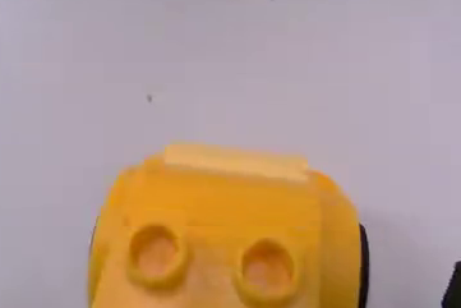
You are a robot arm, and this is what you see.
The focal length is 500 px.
What is the Euclidean distance from the gripper fingertips to the yellow taxi at 213,238 (cm)?
1.9 cm.
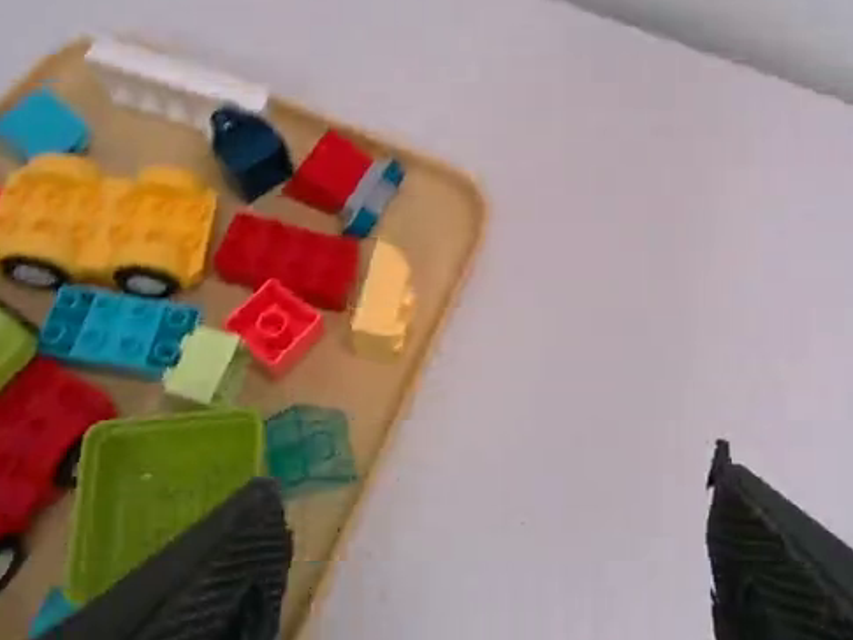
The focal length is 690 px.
What is the Euclidean distance from the gripper fingertips to the long red brick at 289,261 (cm)?
25.6 cm.
